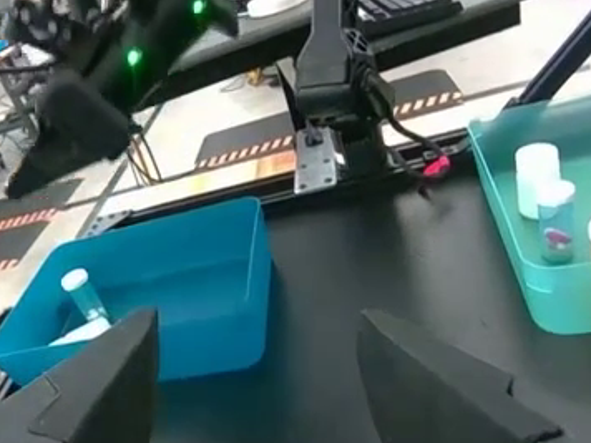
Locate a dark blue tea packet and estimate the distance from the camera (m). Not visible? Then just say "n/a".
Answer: n/a
